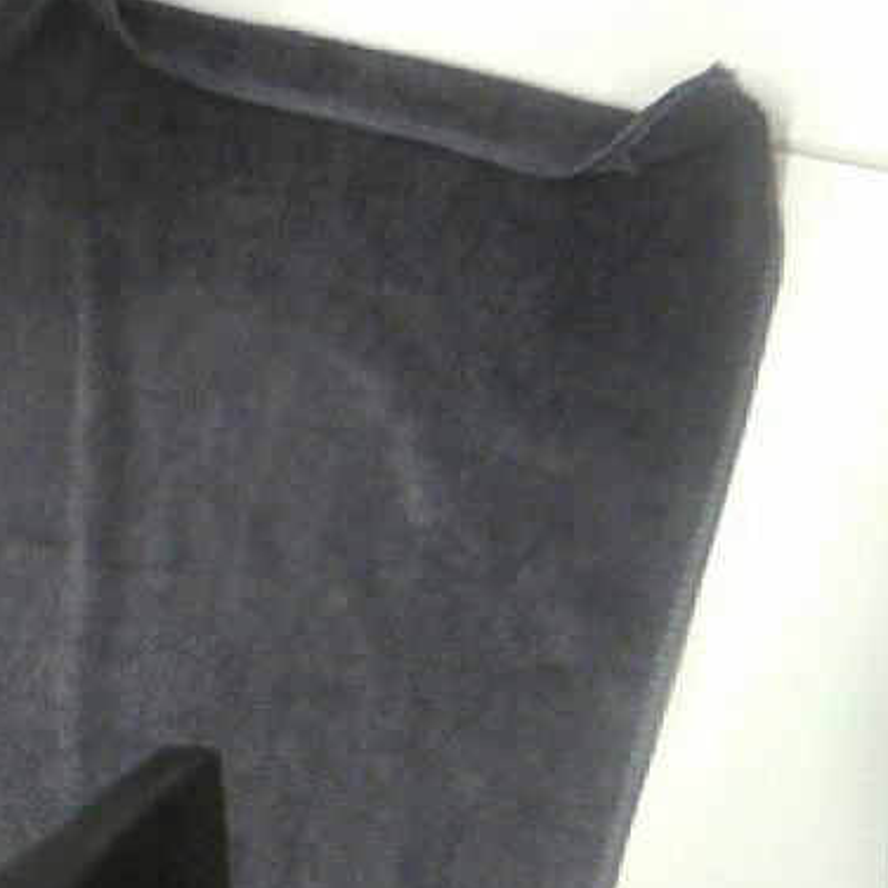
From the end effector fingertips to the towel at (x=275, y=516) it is 27.6 centimetres.
